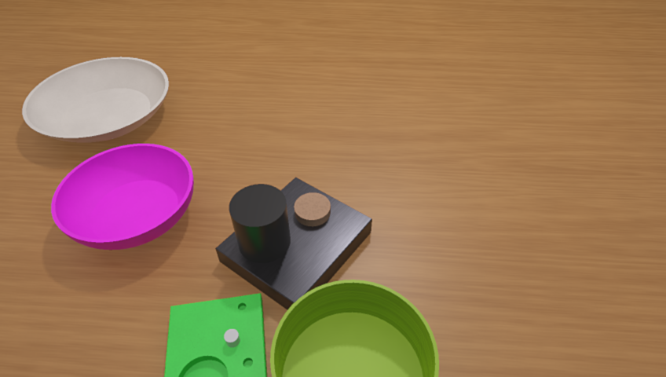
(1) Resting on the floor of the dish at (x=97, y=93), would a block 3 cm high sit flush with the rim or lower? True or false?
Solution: false
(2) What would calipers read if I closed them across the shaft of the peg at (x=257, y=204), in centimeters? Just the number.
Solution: 3
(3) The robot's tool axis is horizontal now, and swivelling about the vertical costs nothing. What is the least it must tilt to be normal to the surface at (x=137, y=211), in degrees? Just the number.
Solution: 90
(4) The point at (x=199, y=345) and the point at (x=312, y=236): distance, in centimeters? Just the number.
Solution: 9
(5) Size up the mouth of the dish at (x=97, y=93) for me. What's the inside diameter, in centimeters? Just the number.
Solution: 11
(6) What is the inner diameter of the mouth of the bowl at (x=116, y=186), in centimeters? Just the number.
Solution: 9
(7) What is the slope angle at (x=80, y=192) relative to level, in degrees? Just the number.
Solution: 57
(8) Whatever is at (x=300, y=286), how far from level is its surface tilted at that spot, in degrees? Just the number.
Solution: 0
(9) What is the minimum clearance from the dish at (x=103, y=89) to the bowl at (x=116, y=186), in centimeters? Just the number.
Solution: 3
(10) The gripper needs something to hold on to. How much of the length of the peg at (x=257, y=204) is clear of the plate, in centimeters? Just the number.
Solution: 4
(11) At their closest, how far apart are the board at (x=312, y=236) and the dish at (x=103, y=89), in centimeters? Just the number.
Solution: 14
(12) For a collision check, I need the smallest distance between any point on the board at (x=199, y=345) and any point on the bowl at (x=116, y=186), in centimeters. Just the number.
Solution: 5
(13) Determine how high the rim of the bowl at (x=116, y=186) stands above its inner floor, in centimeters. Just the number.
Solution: 2
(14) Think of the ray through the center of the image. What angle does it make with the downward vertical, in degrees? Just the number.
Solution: 43
